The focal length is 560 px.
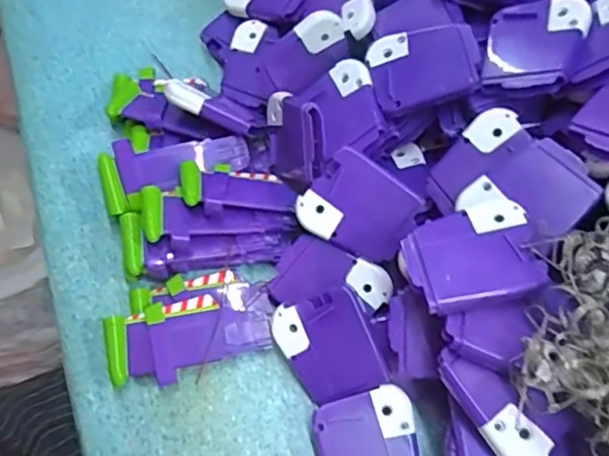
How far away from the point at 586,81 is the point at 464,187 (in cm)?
8.2

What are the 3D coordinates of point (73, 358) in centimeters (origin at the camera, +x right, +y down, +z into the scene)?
(-13.2, 7.5, 32.4)

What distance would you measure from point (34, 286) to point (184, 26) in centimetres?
41.0

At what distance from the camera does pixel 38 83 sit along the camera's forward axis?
1.338 ft

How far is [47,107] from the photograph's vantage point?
1.311 feet

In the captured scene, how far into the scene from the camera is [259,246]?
0.337 metres

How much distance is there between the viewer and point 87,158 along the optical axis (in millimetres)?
379

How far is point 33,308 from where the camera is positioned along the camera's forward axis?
69.8 centimetres

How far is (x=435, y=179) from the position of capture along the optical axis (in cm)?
31.1

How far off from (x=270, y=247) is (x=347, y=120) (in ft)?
0.289

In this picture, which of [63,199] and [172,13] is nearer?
[63,199]

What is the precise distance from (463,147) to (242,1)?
196 millimetres

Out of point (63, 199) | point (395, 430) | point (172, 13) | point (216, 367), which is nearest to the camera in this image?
point (395, 430)

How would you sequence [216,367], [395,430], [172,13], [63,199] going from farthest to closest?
1. [172,13]
2. [63,199]
3. [216,367]
4. [395,430]

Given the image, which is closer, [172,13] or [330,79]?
[330,79]

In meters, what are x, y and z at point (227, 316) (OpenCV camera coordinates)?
(-0.043, 0.050, 0.320)

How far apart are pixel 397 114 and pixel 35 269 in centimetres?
54.2

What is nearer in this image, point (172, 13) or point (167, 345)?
point (167, 345)

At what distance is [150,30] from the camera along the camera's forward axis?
1.411 ft

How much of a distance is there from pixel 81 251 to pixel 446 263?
0.224 meters

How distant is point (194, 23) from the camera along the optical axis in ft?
1.410

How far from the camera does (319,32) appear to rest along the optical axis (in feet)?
1.127

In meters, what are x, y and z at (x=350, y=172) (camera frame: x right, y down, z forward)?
(0.026, -0.031, 0.315)
